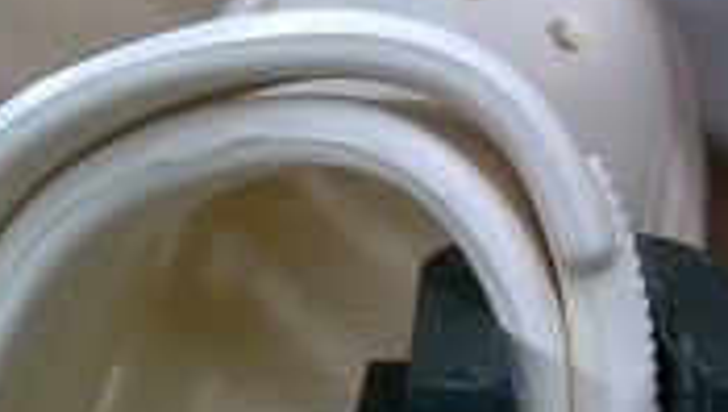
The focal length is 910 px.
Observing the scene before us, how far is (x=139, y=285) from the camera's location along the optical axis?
149 mm

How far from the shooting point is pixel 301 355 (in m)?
0.175

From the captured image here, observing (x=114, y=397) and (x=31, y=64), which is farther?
(x=31, y=64)

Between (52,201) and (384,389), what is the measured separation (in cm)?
4.1

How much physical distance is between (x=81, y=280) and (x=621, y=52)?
9.1 centimetres

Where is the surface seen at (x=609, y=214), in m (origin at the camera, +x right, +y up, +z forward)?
(0.024, -0.001, 0.086)

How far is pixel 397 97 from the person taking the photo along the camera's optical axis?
0.095 metres

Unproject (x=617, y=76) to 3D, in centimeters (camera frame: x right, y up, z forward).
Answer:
(4.2, 2.1, 14.6)

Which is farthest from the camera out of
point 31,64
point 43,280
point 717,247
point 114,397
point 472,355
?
point 31,64

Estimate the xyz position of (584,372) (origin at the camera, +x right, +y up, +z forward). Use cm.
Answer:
(2.0, -1.5, 8.1)

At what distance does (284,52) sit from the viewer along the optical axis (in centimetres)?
9.2

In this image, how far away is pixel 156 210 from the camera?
0.355 ft

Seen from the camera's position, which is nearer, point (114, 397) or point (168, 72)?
point (168, 72)

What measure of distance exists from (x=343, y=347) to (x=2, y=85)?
0.198 metres

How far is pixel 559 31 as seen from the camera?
15.1cm

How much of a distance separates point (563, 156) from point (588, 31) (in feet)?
0.221

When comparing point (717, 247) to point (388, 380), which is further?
point (717, 247)

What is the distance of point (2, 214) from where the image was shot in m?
0.100

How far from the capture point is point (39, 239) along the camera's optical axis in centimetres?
10.1

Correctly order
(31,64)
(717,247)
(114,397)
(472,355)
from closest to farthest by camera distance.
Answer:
1. (472,355)
2. (114,397)
3. (717,247)
4. (31,64)

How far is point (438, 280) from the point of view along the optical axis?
96mm

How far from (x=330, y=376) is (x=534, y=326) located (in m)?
0.095
